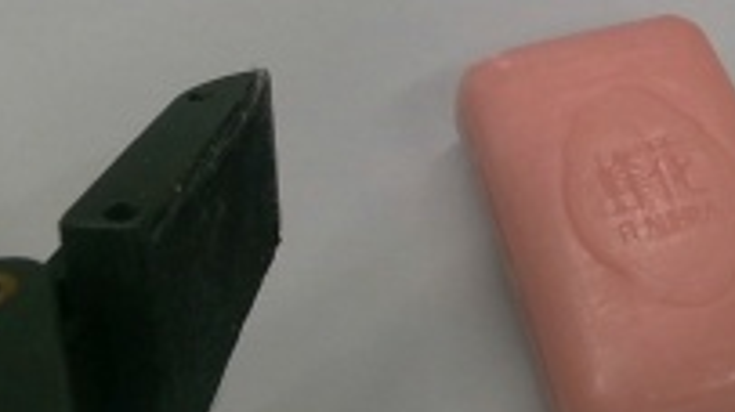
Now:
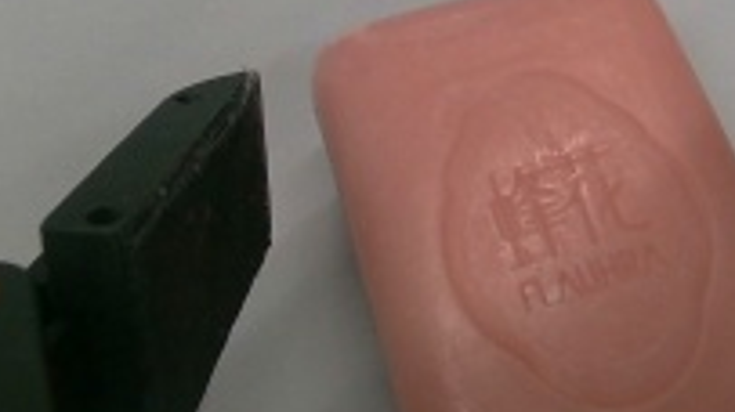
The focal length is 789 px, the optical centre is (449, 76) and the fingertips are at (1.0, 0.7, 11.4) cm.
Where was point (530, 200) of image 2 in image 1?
[624, 171]
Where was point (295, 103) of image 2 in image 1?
[445, 104]
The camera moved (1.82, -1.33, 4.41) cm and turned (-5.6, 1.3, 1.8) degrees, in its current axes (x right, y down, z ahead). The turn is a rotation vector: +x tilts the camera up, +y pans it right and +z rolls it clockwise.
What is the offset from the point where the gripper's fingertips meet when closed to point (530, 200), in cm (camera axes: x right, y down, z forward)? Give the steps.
Match in image 1: (624, 171)
Lens distortion: small
With the camera's turn undone = (624, 171) rotated by (5.6, -1.3, -1.8) degrees = (606, 88)
Disparity in y = 88 - 200 = -112 px
Pixels from centre = 88 - 76 = 12 px
Depth = (focal length * move down - pixels from centre * move ahead) / disparity = (789 * (-1.33) - 12 * 4.41) / (-112) = (-1049.37 - 52.92) / (-112) = -1102.29 / (-112) = 9.8 cm
Right of the camera = (x - centre x) * depth / focal length = (530 - 449) * 9.8 / 789 = 1.0 cm
Down from the camera = (y - centre y) * depth / focal length = (200 - 76) * 9.8 / 789 = 1.5 cm
From the fingertips = (right, down, depth) - fingertips = (1.0, 1.5, 9.8) - (1.0, 0.7, 11.4) = (0.0, 0.8, -1.6) cm
Would closing now pinch that exact spot? yes
